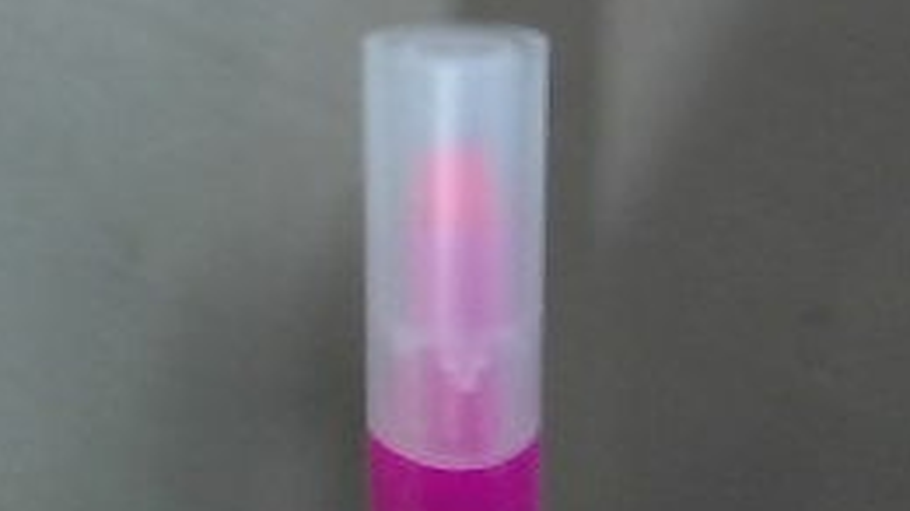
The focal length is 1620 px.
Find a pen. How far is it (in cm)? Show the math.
Position in the image: (449, 96)
Opposite edges: (372, 472), (537, 472)
Size in the image = 537 − 372 = 165 px
Real size ≈ 1.5 cm
Distance = focal length × real size ÷ size in the image = 1620 × 1.5 ÷ 165 = 14.7 cm
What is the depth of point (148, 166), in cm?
17.5
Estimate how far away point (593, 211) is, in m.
0.17
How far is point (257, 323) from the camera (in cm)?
17.9
